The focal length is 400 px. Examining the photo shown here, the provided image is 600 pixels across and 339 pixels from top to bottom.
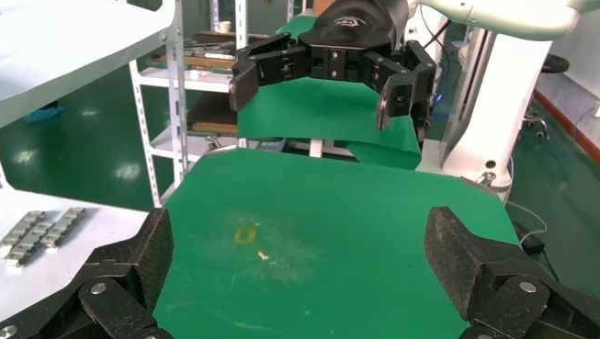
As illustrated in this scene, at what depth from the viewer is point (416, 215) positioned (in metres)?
0.774

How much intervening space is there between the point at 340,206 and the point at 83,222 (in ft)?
1.767

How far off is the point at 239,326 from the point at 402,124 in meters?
1.160

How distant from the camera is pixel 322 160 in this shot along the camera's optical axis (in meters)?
0.913

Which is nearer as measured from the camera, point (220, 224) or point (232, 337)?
point (232, 337)

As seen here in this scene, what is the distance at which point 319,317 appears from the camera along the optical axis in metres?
0.550

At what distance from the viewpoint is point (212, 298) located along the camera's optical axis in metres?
0.555

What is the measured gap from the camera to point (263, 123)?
1.369m

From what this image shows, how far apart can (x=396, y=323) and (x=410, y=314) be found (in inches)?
1.18

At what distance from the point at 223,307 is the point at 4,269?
1.395ft

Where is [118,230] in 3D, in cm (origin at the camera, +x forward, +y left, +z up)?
(81.5, 38.5, -12.9)

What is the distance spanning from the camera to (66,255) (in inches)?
28.10

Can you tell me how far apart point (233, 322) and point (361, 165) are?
49.7 centimetres

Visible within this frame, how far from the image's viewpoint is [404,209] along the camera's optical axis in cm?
78.5

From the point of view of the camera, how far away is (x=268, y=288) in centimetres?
58.4

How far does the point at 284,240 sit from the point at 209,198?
0.571 ft

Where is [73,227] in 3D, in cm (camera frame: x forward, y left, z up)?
(78.4, 46.9, -11.9)

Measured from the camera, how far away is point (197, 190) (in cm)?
76.6

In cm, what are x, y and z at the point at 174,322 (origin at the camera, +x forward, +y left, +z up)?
(51.1, 16.9, -20.4)

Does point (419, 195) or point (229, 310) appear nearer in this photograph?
point (229, 310)
